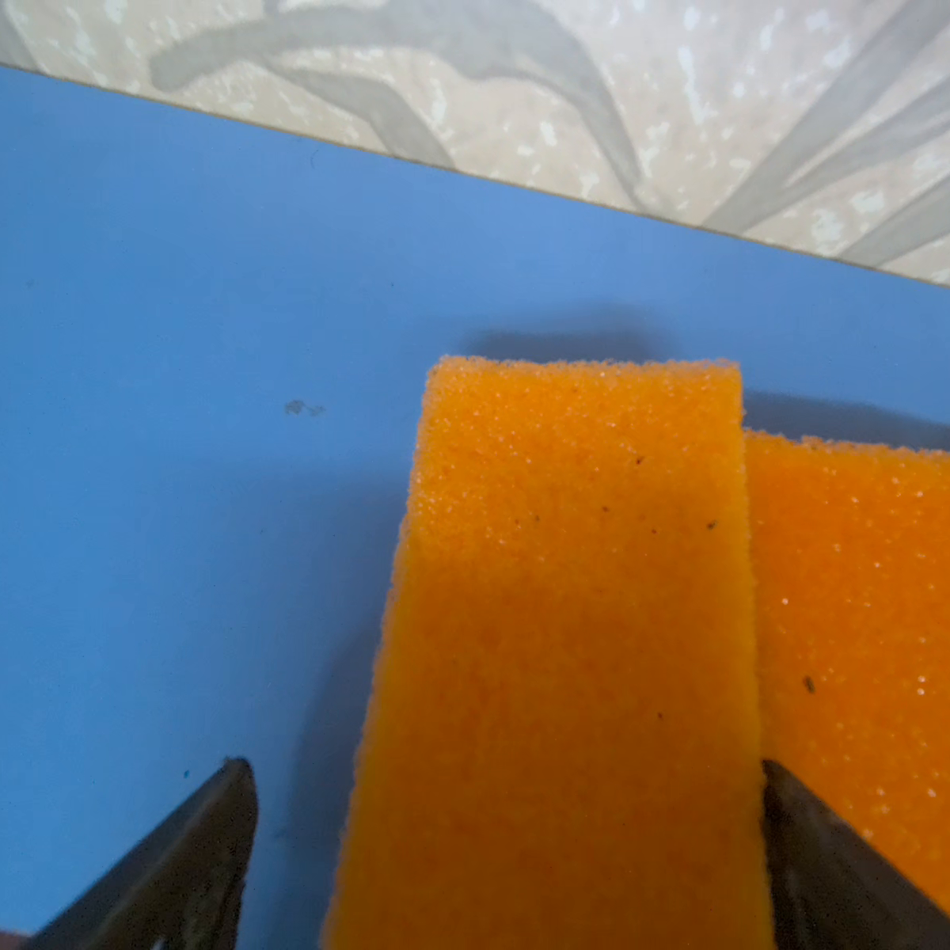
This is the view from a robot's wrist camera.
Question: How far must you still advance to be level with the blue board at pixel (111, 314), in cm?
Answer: 8.5 cm

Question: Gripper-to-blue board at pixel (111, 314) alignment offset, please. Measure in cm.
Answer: 10.6 cm left, 6.0 cm up

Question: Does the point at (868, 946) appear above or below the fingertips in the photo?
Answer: below

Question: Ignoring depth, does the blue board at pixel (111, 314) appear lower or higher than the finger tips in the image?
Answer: higher

